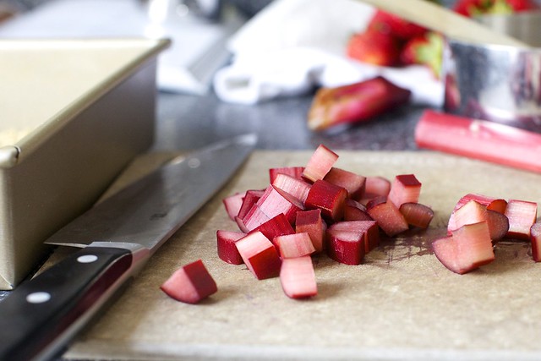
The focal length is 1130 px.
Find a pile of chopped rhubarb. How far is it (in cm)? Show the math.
Position in the image: (316, 219)
Edge pixels: (218, 244), (419, 194)
Size in the image = √((419 − 218)² + (244 − 194)²) = 207 px
Real size ≈ 11.5 cm
Distance = focal length × real size ÷ size in the image = 1130 × 11.5 ÷ 207 = 62.8 cm
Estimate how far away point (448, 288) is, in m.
0.591
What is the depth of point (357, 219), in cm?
63.7
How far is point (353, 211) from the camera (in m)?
0.638
